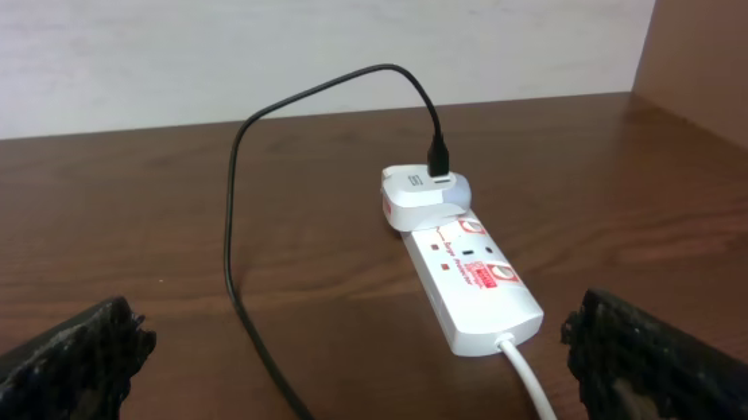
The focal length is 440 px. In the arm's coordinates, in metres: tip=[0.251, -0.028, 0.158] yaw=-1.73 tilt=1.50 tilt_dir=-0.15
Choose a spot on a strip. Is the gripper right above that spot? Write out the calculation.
Strip: at (475, 273)
Where the gripper would land: below the picture
Offset right in the picture ~ 0.083 m
Offset up in the picture ~ 0.170 m
Picture right, in the arm's axes = (cos(yaw), sin(yaw)) = (cos(-1.73), sin(-1.73)) = (-0.159, -0.987)
Picture up, in the arm's axes = (-sin(yaw), cos(yaw)) = (0.987, -0.159)
Move = offset right * picture right + offset up * picture up = 0.083 * (-0.159, -0.987) + 0.170 * (0.987, -0.159) = (0.155, -0.109) m
New position = tip + move = (0.251, -0.028) + (0.155, -0.109) = (0.406, -0.137) m
Distance to move = sqrt(0.155**2 + (-0.109)**2) = 0.189 m
Lined up (within 0.02 m)? 0.189 >= 0.02, so no
